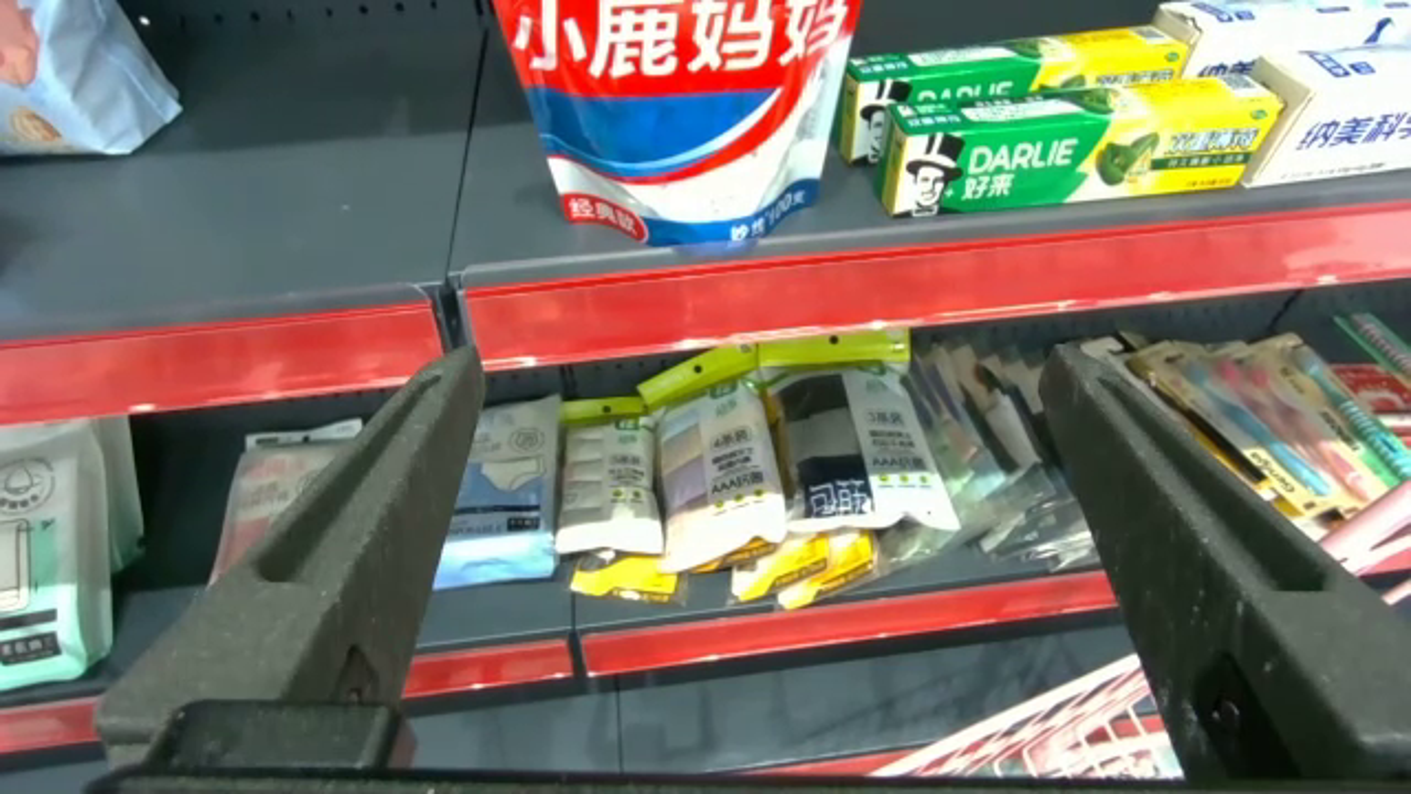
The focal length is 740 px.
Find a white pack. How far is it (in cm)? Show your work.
Position in the image: (609, 519)
Opposite edges: (563, 477), (651, 477)
Size in pixels = 651 - 563 = 88 px
Physical size ≈ 8.6 cm
Depth = focal length × physical size / size in pixels = 740 × 8.6 / 88 = 72.3 cm
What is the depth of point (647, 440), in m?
0.75
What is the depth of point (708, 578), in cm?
68.5
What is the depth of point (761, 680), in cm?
88.7
